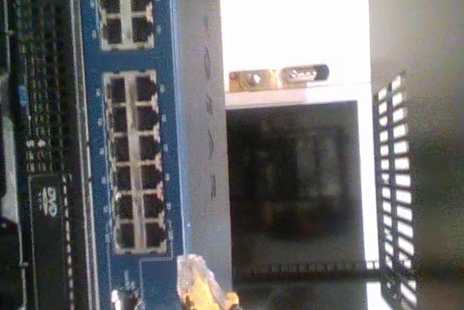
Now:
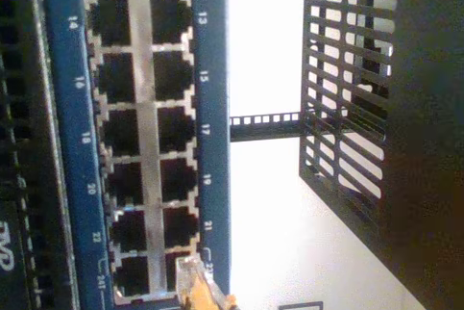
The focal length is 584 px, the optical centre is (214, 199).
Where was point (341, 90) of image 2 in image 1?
[391, 207]
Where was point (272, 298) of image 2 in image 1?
out of view
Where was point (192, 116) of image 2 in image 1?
[158, 140]
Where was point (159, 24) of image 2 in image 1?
[140, 91]
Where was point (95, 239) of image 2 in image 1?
[104, 210]
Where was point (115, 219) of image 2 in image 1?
[116, 199]
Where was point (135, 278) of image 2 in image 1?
[127, 237]
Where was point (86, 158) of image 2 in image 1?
[101, 162]
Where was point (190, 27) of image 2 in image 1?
[156, 92]
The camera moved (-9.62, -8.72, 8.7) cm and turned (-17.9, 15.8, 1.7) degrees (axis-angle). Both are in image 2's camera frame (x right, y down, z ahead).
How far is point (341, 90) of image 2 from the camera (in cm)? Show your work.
Same point in image 1: (391, 207)
Lens distortion: small
Corrected for the turn = (391, 207) rotated by (17.9, -15.8, -1.7) degrees = (225, 19)
Shift in x = 225 - 341 = -116 px
Pixels from centre = 225 - 214 = 11 px
Depth = (focal length × move right - pixels from centre × move ahead) / shift = (584 × (-9.62) - 11 × 8.7) / (-116) = (-5618.08 - 95.7) / (-116) = -5713.78 / (-116) = 49.3 cm
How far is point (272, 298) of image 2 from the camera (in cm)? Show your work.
Same point in image 1: out of view, so can't triangulate
Estimated depth ≈ 421.9 cm
